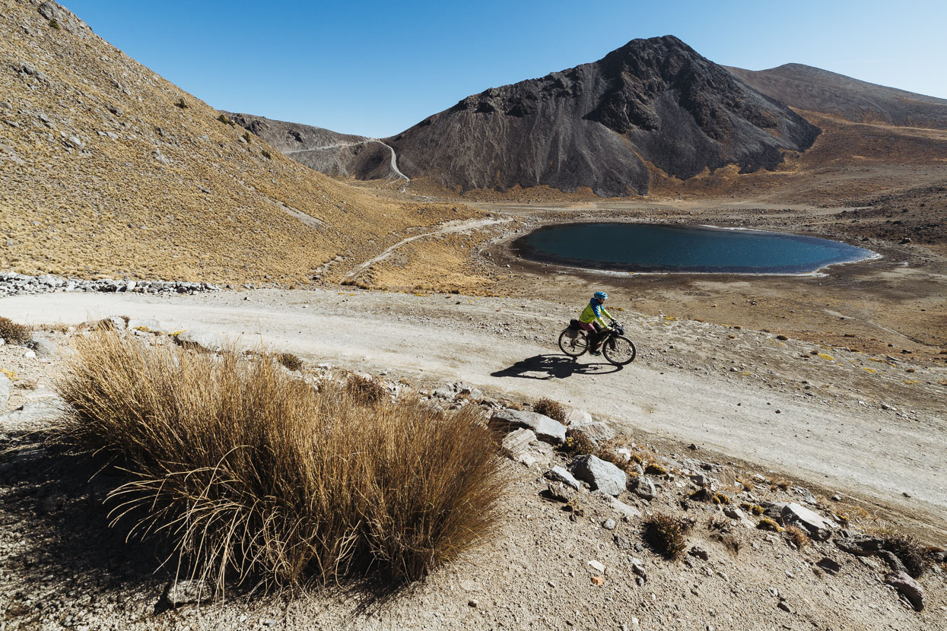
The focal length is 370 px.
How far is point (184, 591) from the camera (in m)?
2.830
